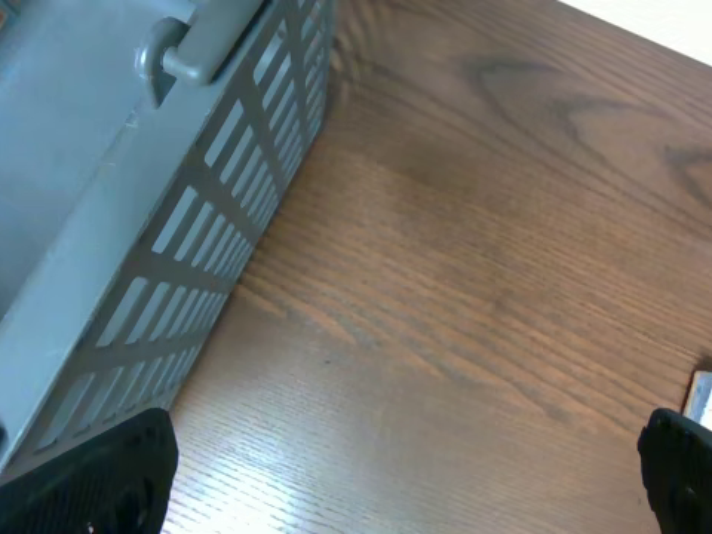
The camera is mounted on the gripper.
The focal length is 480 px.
Comparing point (463, 86) and point (51, 287), the smaller distance from the camera belongs to point (51, 287).
The picture puts point (264, 275) at a depth of 0.39 m.
Point (708, 337) sits 0.38 m from the camera.
Point (68, 198) is at a depth of 0.37 m.
Of point (505, 226) and point (113, 451), the one nearer the lens is point (113, 451).
The 3D distance between point (68, 198) and point (708, 337) comes to 0.52 m.
